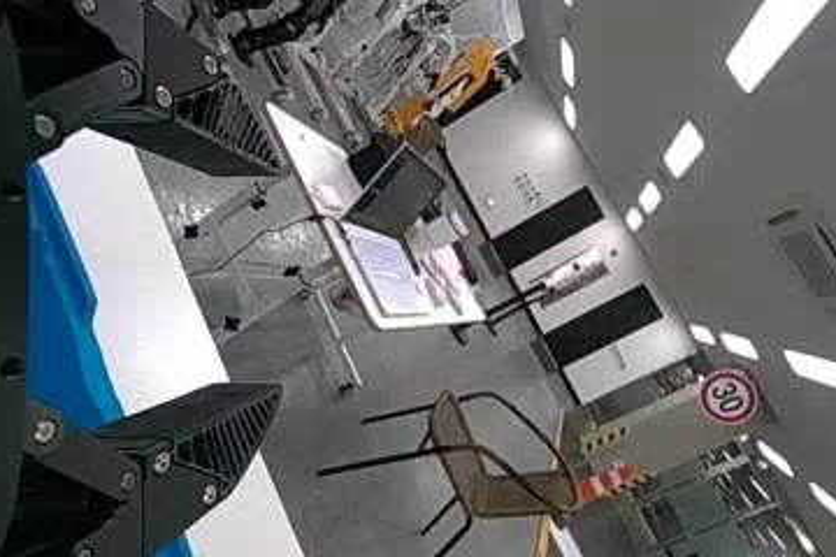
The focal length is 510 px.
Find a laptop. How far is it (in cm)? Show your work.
Location: (407, 182)
Edges: (380, 309), (402, 145)
Span in pixels = √((402 − 380)² + (309 − 145)²) = 165 px
Actual span ≈ 36.6 cm
Distance from the camera = focal length × actual span / span in pixels = 510 × 36.6 / 165 = 113.1 cm
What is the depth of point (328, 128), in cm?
401.6
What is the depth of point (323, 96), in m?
4.37
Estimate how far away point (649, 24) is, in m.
4.25
